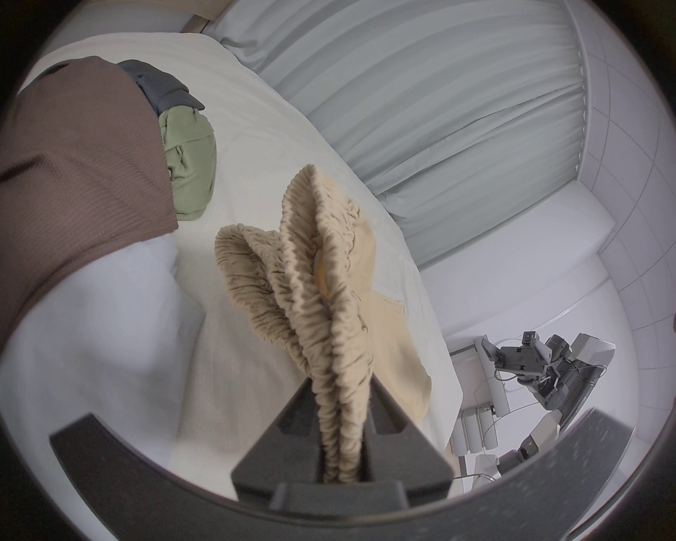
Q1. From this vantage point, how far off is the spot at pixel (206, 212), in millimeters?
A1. Estimated at 163 millimeters.

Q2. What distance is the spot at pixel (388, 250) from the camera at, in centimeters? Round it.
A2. Roughly 75 centimeters.

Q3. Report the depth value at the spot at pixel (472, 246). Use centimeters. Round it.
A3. Roughly 184 centimeters.

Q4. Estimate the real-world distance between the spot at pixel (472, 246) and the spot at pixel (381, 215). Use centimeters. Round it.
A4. ~153 centimeters

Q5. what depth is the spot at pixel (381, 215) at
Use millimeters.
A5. Approximately 1055 millimeters.

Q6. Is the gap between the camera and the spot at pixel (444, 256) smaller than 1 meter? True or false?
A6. false

